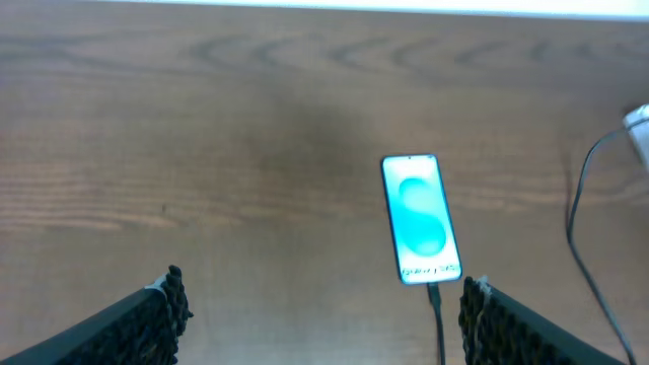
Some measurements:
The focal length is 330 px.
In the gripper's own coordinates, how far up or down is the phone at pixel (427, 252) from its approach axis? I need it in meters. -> down: 0.171
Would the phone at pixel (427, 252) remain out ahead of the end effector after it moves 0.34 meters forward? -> no
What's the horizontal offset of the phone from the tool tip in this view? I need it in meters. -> right: 0.118
